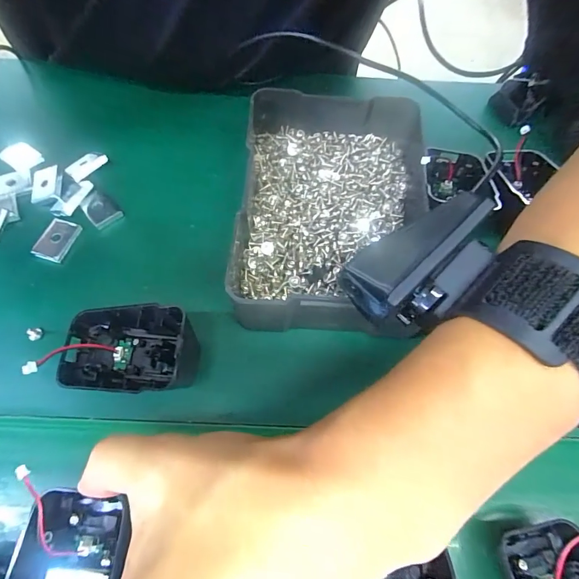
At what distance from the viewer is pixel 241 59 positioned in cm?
26.8

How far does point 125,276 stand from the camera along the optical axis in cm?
24.4

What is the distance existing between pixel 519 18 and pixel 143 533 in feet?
6.17

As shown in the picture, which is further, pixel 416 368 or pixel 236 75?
pixel 236 75

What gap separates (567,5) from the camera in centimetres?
15.9

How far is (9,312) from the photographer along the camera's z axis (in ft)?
0.74

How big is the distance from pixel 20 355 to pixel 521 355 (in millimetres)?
256

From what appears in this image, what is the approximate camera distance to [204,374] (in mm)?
218

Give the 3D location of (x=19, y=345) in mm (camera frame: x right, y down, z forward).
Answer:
(-161, 33, 223)

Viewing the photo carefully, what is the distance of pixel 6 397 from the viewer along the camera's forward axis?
8.34 inches

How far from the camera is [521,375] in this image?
113 mm

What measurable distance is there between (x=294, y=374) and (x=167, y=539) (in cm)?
11.8

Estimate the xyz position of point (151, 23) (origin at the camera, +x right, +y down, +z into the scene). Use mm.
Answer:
(-88, -171, 238)

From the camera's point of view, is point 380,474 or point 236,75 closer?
point 380,474

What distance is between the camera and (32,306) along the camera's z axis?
23.2 centimetres

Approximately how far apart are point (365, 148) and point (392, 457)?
0.21 meters

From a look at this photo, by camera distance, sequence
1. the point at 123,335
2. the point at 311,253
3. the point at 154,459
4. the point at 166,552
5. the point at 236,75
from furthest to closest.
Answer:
1. the point at 236,75
2. the point at 311,253
3. the point at 123,335
4. the point at 154,459
5. the point at 166,552

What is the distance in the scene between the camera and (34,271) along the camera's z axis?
241mm

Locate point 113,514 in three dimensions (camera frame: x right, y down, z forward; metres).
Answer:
(-0.080, 0.102, 0.169)

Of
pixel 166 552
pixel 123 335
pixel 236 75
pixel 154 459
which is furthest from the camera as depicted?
pixel 236 75

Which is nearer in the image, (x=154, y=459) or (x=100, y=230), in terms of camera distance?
(x=154, y=459)

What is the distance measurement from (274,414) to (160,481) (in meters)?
0.09

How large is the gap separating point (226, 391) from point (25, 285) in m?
0.15
